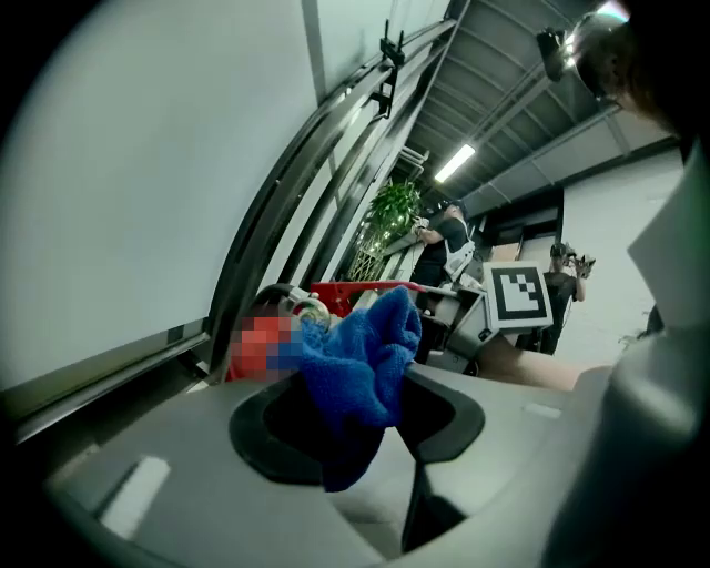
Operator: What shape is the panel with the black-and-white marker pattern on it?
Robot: It is roughly square.
Operator: Does the spot at (x=246, y=236) lie farther from the camera than the spot at (x=422, y=161)?
Robot: No
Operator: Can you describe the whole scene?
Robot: A blue cloth is bunched up at the gripper in the foreground, with a red object and a panel with a black-and-white marker behind it. Further back are people in dark clothes and a leafy green plant, in a room with a ribbed ceiling and a bright light. A large pale panel fills much of the left side.
Operator: In this image, is the bunched blue cloth at (x=372, y=348) over 7.2 cm away from the camera?
Robot: Yes
Operator: Tell me the distance from the camera to the spot at (x=346, y=292). [cm] Digits only.
Robot: 15.4
